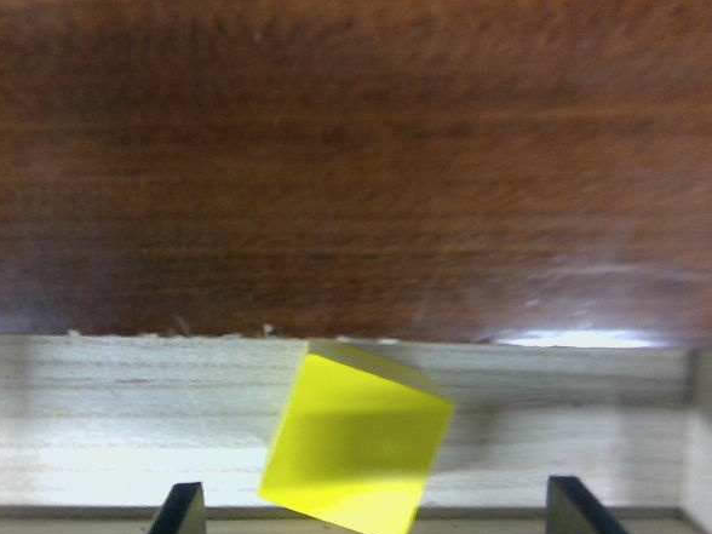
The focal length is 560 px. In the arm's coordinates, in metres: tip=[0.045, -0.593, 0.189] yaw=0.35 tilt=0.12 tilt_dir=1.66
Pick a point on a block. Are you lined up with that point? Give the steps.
Block: pixel (355, 446)
Where the gripper would land: (362, 461)
Offset right in the image ≈ -0.002 m
Offset up in the image ≈ 0.005 m
Image right, in the arm's axes = (cos(yaw), sin(yaw)) = (cos(0.35), sin(0.35)) = (0.939, 0.343)
Image up, in the arm's axes = (-sin(yaw), cos(yaw)) = (-0.343, 0.939)
Move = offset right × image right + offset up × image up = -0.002 × (0.939, 0.343) + 0.005 × (-0.343, 0.939) = (-0.004, 0.004) m
New position = tip + move = (0.045, -0.593) + (-0.004, 0.004) = (0.041, -0.589) m
Distance to move = √((-0.004)² + 0.004²) = 0.006 m
Lined up (within 0.02 m)? 0.006 < 0.02, so yes
